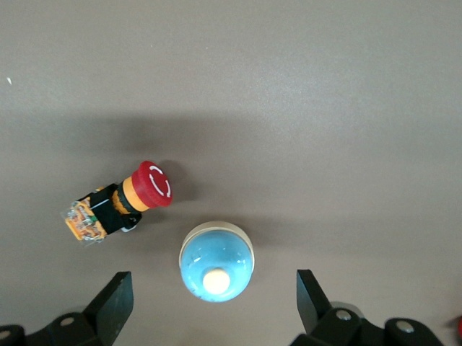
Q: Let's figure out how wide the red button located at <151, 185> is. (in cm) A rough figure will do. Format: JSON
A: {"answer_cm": 3}
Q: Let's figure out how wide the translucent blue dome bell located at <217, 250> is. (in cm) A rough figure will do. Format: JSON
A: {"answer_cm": 6}
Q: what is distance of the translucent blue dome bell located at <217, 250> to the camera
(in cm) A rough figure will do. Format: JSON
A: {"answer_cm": 21}
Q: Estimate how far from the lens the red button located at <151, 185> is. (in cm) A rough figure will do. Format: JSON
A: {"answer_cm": 20}
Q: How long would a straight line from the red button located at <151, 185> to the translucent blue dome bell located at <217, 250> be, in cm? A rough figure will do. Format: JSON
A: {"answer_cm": 7}
